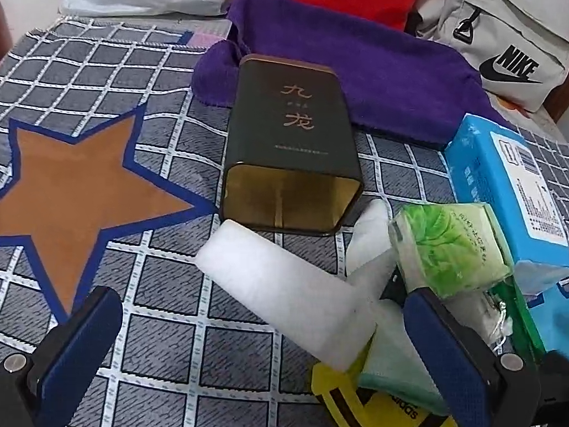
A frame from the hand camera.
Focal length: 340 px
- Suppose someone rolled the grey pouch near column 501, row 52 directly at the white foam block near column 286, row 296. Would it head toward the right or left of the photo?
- Left.
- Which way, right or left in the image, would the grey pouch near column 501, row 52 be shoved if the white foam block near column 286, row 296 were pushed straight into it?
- Right.
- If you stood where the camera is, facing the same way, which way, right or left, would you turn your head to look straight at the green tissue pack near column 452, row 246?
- Right.
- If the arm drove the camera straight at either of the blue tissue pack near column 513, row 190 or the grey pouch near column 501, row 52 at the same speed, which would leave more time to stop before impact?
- The grey pouch.
